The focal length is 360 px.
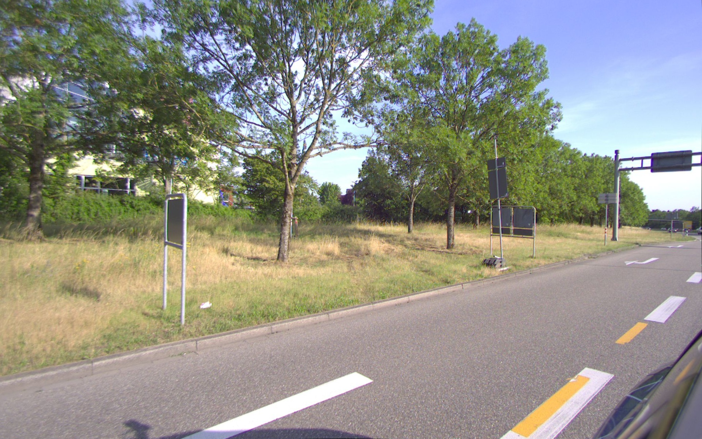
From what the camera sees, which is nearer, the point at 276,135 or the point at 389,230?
the point at 276,135

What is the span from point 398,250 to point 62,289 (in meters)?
11.7

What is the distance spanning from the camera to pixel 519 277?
9.93 meters

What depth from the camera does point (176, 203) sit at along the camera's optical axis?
87.8 ft

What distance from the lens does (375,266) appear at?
11.1 metres

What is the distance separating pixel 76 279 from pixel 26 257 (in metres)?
2.61

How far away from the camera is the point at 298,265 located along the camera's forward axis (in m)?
10.9

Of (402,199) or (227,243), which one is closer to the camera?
(227,243)

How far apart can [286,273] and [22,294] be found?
16.4 feet

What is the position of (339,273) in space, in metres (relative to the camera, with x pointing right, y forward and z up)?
(-0.16, 8.96, -1.39)

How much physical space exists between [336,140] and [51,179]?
844 inches

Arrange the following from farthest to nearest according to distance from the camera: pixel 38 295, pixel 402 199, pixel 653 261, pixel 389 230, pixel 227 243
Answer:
1. pixel 402 199
2. pixel 389 230
3. pixel 653 261
4. pixel 227 243
5. pixel 38 295

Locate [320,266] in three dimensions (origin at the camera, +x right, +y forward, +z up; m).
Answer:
(-0.78, 10.91, -1.49)

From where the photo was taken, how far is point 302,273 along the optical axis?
9.16m

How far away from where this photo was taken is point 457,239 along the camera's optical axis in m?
19.9

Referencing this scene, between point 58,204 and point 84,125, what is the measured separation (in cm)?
1302

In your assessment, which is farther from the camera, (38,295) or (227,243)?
(227,243)

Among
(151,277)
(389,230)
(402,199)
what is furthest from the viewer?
(402,199)

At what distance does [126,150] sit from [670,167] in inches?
1459

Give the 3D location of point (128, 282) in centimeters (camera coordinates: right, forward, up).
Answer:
(-442, 738, -130)

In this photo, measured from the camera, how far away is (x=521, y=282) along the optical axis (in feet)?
30.0

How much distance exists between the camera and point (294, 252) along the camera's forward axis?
13.6 m

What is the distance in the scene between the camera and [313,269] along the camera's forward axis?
383 inches
